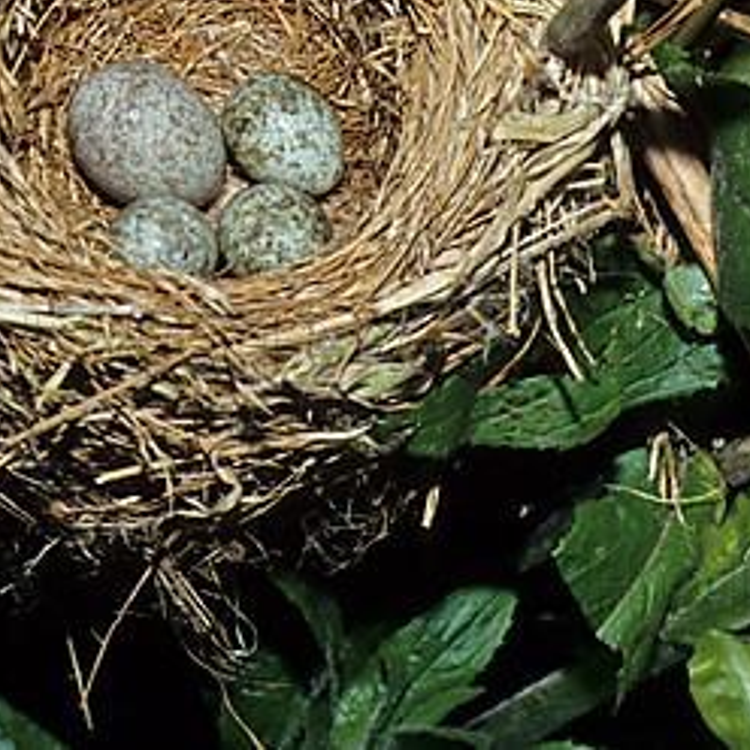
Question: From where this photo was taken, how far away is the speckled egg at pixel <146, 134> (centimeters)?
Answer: 50.8 cm

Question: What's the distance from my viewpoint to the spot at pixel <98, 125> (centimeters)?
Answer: 50.8 cm

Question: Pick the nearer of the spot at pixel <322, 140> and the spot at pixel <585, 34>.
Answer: the spot at pixel <585, 34>

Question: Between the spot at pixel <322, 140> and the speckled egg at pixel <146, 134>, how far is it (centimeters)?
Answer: 2.8 cm

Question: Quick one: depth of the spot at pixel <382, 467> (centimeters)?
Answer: 44.0 cm

